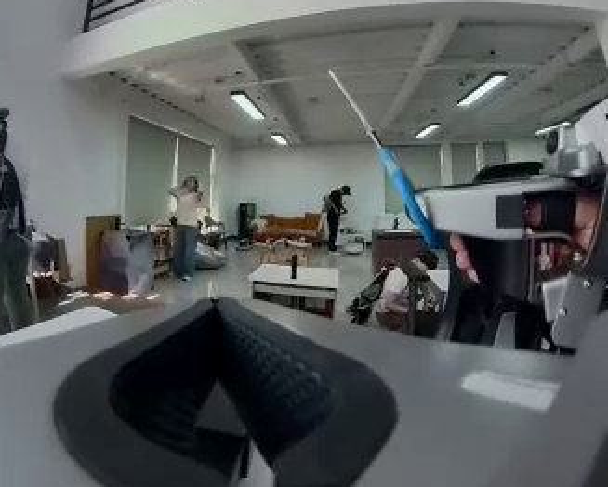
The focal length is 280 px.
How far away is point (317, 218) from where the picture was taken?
5.384 meters

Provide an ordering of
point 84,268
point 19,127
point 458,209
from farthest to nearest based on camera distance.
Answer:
point 84,268, point 19,127, point 458,209

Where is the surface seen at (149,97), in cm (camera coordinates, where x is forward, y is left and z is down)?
(338.1, 226.5, -216.0)

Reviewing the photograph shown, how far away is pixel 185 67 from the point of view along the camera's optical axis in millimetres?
2566

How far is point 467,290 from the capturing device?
42.39 inches

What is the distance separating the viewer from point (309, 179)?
5287 millimetres

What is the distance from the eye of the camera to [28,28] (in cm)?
130.2

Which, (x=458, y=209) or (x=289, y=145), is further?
(x=289, y=145)

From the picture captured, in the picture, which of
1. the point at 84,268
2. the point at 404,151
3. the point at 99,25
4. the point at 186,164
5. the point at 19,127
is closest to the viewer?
the point at 19,127

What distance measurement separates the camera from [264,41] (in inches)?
88.22

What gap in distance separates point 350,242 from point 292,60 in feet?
11.481

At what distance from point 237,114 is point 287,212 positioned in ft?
6.856

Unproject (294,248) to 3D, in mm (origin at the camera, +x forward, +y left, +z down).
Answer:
(4739, 146, 79)

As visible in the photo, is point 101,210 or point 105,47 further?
point 101,210

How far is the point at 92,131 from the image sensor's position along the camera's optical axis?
2.486 meters

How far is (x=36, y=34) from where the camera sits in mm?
1401

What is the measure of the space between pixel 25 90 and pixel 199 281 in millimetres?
3279

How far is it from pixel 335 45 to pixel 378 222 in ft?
11.194

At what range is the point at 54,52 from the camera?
168.7 cm

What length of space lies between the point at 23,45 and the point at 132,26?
1.197m

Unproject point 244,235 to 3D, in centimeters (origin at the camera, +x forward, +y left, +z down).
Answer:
(547.1, 113.9, -14.1)

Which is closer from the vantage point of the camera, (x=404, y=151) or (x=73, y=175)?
(x=73, y=175)

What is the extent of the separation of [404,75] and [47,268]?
178.18 inches
